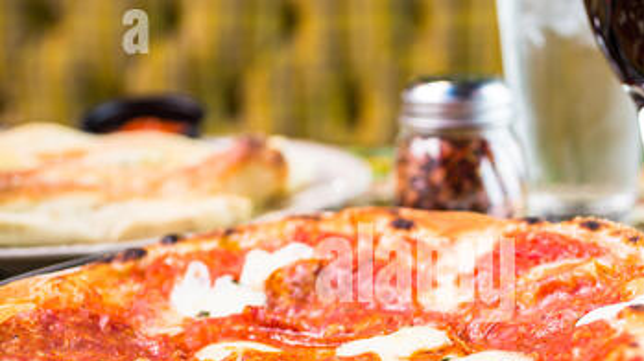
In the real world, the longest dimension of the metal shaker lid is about 2.5 inches.
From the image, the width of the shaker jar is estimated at 2.9 inches.
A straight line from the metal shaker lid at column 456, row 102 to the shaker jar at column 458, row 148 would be 1.1 inches long.
